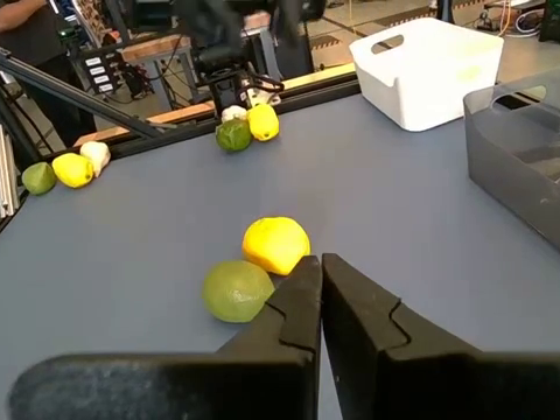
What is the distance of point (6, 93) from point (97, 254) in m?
0.355

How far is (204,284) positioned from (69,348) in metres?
0.139

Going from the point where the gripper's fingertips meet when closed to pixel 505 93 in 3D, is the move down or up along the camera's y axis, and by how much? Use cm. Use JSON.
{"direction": "up", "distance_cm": 14.0}

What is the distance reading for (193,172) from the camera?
553 mm

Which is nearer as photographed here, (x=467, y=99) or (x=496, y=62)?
(x=467, y=99)

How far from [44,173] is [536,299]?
0.648 metres

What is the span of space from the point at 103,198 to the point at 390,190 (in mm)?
399

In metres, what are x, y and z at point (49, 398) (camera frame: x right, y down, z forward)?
(-0.021, 0.017, 0.035)

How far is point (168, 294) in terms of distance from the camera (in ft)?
1.163

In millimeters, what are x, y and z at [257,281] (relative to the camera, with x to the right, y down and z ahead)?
(-18, 56, 296)

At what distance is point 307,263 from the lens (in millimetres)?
98

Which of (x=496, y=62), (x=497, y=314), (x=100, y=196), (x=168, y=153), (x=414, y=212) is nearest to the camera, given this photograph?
(x=497, y=314)

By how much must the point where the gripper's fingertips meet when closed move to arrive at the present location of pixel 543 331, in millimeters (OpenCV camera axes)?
(165, 62, 141)

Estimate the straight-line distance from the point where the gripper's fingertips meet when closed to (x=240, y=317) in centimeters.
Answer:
19.6

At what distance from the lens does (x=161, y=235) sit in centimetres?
43.7

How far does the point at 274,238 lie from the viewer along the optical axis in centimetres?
32.0

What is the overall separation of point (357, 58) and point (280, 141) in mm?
178

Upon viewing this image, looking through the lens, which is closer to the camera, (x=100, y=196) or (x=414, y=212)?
(x=414, y=212)

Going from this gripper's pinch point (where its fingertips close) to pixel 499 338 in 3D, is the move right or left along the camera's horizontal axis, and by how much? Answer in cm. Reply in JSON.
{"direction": "right", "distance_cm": 13.7}

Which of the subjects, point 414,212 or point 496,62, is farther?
point 496,62

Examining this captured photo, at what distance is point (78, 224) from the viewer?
49.9 centimetres

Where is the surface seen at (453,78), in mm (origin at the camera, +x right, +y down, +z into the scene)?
(215, -163, 469)

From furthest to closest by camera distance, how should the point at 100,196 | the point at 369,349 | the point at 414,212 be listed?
the point at 100,196
the point at 414,212
the point at 369,349

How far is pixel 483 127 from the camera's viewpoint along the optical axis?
1.294 ft

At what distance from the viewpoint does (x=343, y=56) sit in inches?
137.87

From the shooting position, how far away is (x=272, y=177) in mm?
492

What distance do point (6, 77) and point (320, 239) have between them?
0.571 m
